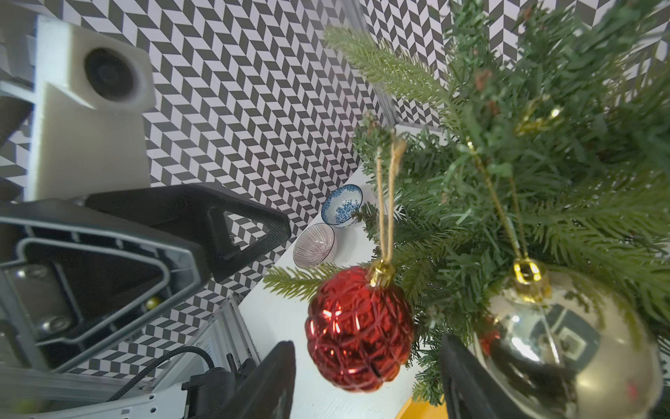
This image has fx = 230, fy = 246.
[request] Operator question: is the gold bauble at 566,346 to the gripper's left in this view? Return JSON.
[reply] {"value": false}
